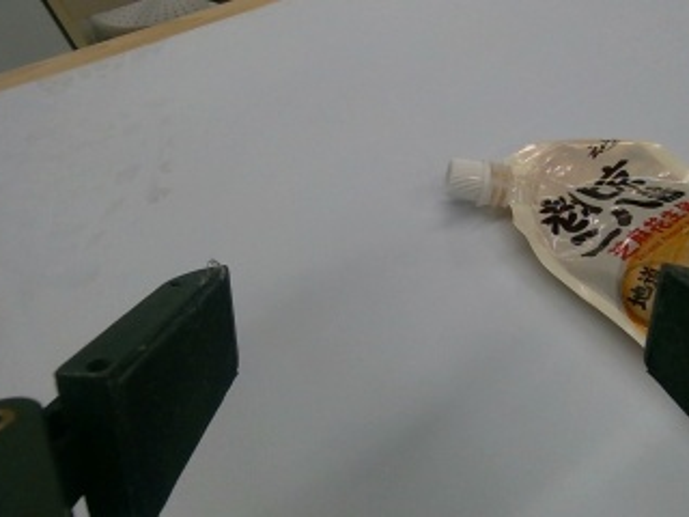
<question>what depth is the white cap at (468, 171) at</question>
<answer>20.0 centimeters.</answer>
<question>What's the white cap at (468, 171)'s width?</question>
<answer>1.8 centimeters.</answer>
